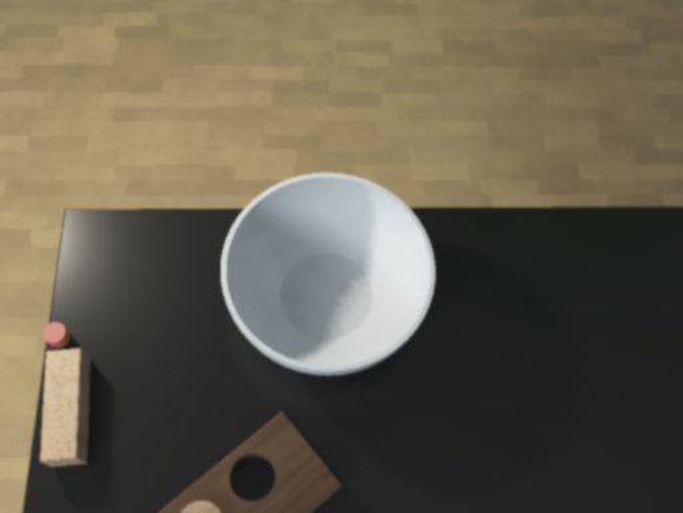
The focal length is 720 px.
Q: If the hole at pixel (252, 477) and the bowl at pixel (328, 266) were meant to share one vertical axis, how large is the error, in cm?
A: 15.5
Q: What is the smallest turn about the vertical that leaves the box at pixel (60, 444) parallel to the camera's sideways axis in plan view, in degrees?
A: 84
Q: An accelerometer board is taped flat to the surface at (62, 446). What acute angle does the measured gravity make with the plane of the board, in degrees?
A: 90
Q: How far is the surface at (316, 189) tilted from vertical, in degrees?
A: 11
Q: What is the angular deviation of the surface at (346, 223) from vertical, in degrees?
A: 44
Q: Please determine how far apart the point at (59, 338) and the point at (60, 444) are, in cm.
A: 8.5
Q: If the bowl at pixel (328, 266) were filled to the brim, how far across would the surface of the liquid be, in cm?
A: 15.3
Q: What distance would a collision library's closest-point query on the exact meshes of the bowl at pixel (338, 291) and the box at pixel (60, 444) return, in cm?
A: 11.7
